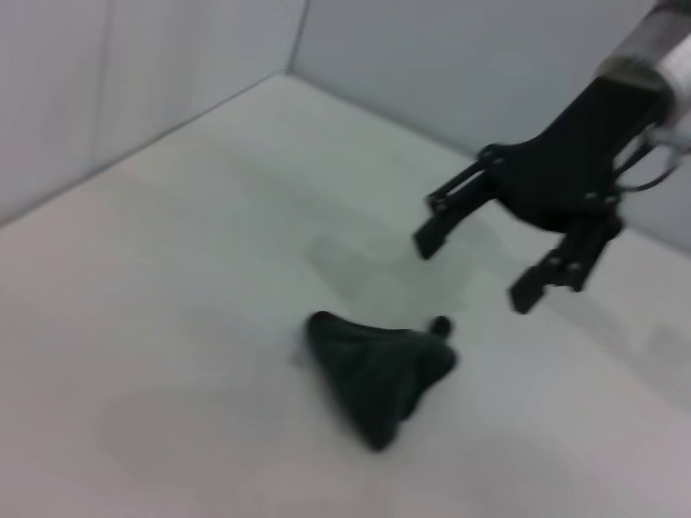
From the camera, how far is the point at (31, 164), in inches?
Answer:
19.2 in
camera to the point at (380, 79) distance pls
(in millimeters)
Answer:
831 mm
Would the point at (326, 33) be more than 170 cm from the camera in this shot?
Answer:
No
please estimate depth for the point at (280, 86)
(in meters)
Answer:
0.815 m
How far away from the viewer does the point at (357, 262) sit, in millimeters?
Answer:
580 mm
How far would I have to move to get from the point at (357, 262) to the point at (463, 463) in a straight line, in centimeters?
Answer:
20.4 cm
